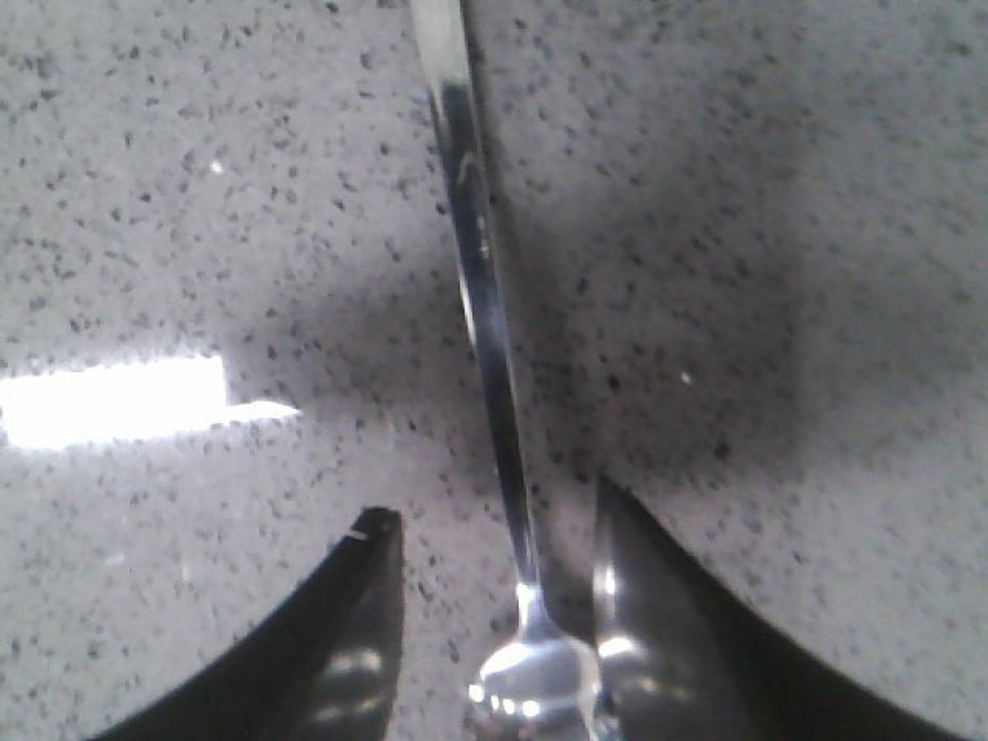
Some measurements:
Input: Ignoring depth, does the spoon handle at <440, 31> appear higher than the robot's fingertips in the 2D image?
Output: yes
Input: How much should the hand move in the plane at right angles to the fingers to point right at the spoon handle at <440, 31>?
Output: 12 millimeters left, 77 millimeters up
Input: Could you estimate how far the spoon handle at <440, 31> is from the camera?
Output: 136 millimeters
